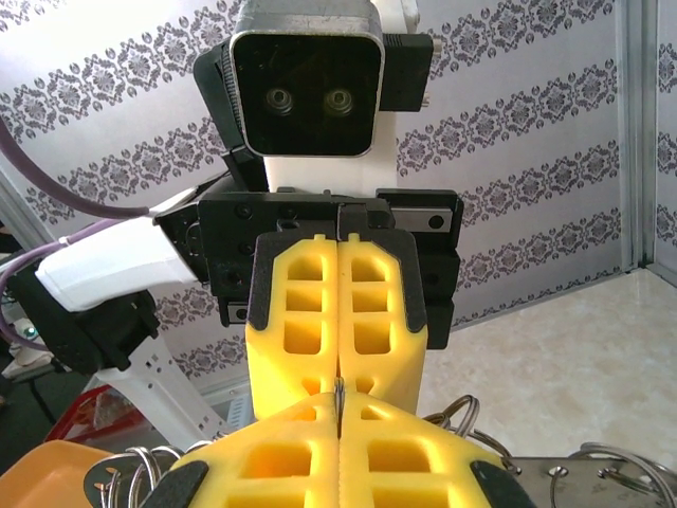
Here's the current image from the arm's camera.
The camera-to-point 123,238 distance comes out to 0.31 meters.
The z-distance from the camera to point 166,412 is 0.47 meters.
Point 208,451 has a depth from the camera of 0.07 meters.
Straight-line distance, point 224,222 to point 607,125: 0.77 meters.
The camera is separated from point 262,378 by 0.11 meters.
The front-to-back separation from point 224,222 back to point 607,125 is 0.55 meters.
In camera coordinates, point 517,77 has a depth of 0.66 meters.
